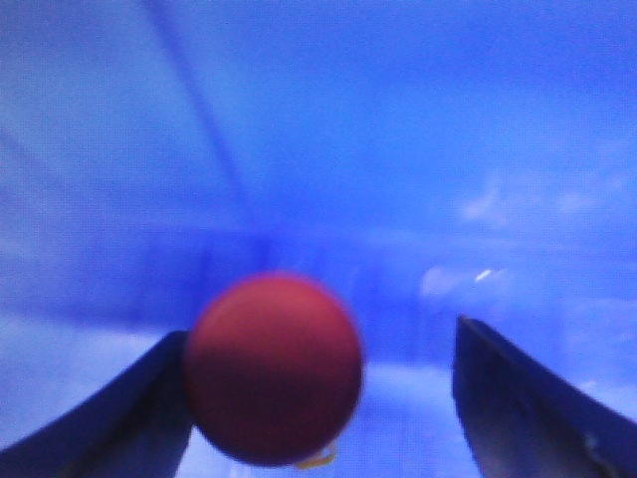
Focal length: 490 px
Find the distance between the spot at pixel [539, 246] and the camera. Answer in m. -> Approximately 0.144 m.
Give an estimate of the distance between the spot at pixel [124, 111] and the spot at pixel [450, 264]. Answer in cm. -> My estimate is 11.1 cm.
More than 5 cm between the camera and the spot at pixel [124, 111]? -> Yes.
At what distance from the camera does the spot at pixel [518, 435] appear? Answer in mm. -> I'd say 86 mm.
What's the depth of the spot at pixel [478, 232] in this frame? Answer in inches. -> Maybe 5.4 in.
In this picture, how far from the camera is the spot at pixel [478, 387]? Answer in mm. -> Looks like 103 mm.
